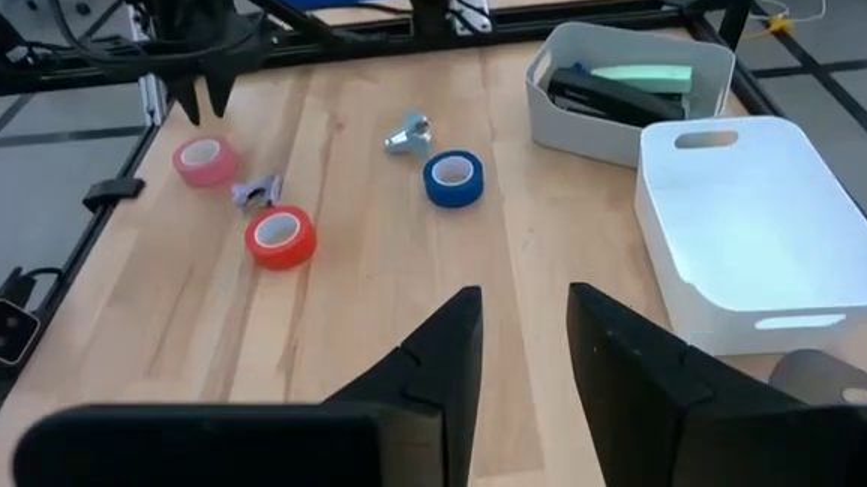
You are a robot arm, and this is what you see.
Query: Quick one: is the blue tape roll at (x=452, y=170) under 40 mm wide? (Y/N)
Result: N
Query: Could you estimate how far the pink tape roll at (x=206, y=158) is from the camera (millimeters)? Number only.
Result: 541
Query: what is distance between the pink tape roll at (x=206, y=158) and the blue tape roll at (x=452, y=170)
I need it in millimeters. Number only.
Result: 279
Query: Find the depth of the blue tape roll at (x=452, y=170). I need it in millimeters. Number only.
Result: 506
